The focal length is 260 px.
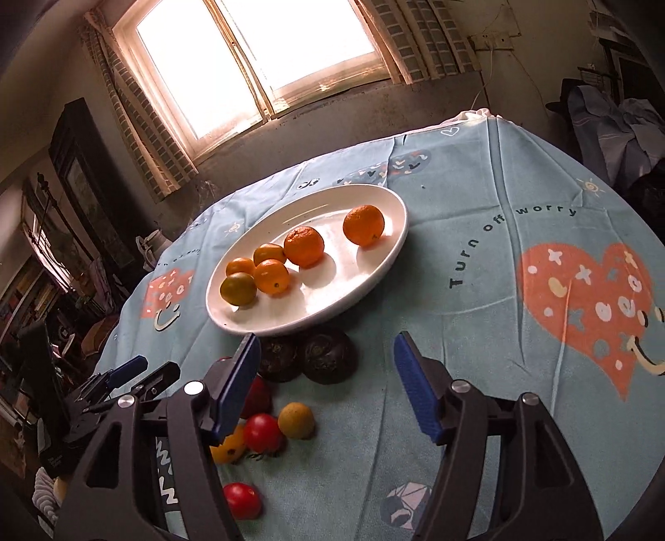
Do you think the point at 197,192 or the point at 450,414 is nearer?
the point at 450,414

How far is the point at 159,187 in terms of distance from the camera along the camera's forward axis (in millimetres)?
958

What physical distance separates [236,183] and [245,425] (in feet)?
3.999

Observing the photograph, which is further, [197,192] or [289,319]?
[197,192]

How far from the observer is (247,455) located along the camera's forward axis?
15.3cm

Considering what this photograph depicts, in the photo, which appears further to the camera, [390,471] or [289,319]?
[289,319]

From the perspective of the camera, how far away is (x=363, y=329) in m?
0.202

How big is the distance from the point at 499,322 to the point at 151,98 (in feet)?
4.822

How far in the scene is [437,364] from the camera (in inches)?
3.44

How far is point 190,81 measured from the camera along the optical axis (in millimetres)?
879

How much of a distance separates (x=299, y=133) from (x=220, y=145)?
1.300 ft

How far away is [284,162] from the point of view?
3.526 ft

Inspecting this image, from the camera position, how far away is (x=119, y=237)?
1228 millimetres

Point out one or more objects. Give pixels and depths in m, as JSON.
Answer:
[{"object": "dark red round fruit", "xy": [257, 398], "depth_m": 0.171}]

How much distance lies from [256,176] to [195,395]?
3.991 ft

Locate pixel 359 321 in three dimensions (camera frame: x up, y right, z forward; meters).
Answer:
(-0.041, 0.025, 0.210)

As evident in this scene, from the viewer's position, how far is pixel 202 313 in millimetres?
312

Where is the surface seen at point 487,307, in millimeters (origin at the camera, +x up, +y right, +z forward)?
(-26, 116, 161)
